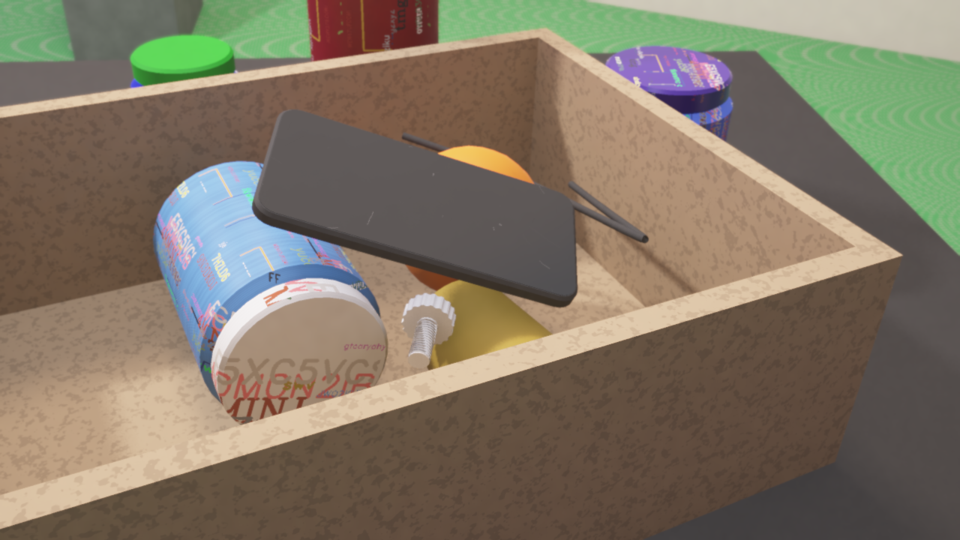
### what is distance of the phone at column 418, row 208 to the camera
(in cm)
43.1cm

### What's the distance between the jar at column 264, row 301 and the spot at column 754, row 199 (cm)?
23.4cm

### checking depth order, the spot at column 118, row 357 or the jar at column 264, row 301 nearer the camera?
the jar at column 264, row 301

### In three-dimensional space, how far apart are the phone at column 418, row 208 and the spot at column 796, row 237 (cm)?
17.3cm

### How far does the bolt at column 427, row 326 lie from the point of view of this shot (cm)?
42.5cm

